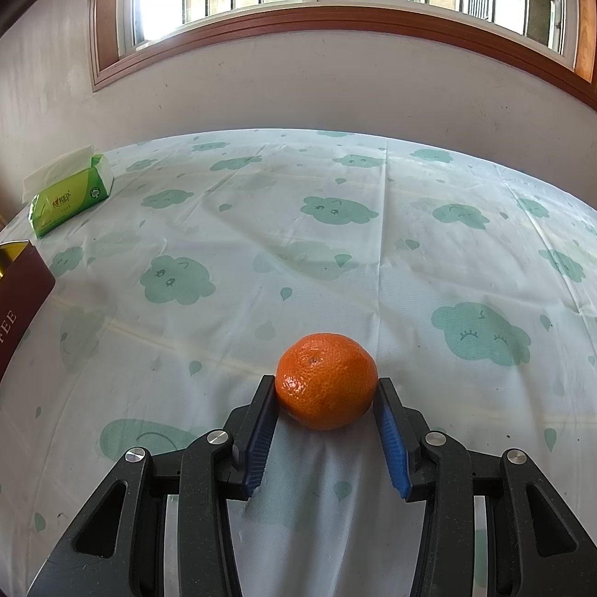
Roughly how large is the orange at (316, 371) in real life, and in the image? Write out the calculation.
Actual span ≈ 3.8 cm
Edge pixels: (291, 346), (360, 415)
Span in the image = √((360 - 291)² + (415 - 346)²) = 98 px
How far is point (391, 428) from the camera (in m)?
0.084
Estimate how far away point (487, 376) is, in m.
0.131
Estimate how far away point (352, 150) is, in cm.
33.5
